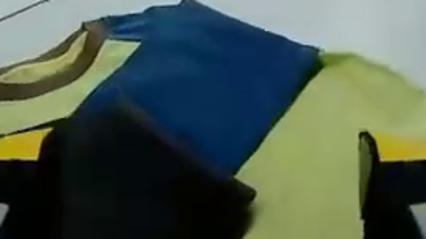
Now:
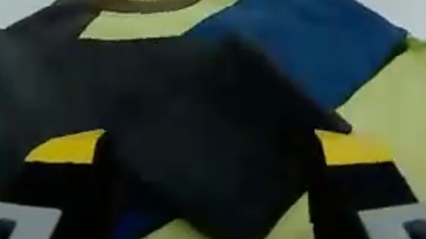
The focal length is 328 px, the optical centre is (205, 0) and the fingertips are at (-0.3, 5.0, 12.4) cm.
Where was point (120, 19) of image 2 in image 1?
[14, 108]
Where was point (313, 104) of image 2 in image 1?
[213, 167]
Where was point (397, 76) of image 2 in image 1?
[317, 100]
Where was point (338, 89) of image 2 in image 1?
[241, 140]
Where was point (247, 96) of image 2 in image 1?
[141, 173]
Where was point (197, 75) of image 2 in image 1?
[85, 161]
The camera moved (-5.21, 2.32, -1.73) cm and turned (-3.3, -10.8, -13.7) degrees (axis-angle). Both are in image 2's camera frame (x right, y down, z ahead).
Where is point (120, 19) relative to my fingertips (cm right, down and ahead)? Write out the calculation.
Match in image 1: (14, 108)
Lens distortion: too large to triangulate
Depth by eye: about 26.2 cm
Right of the camera: about -7.0 cm
Down from the camera: about 1.6 cm
From the fingertips = (right, down, depth) - fingertips = (-7.0, 1.6, 26.2) - (-0.3, 5.0, 12.4) = (-6.7, -3.4, 13.8) cm
If I closed now, would that point be between the fingertips? no
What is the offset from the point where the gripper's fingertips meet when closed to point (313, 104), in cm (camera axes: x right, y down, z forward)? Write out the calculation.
Match in image 1: (213, 167)
Lens distortion: too large to triangulate
Depth by eye: about 18.9 cm
Right of the camera: about 6.8 cm
Down from the camera: about 6.5 cm
From the fingertips = (right, down, depth) - fingertips = (6.8, 6.5, 18.9) - (-0.3, 5.0, 12.4) = (7.1, 1.5, 6.5) cm
If I closed now, would that point be between the fingertips? no
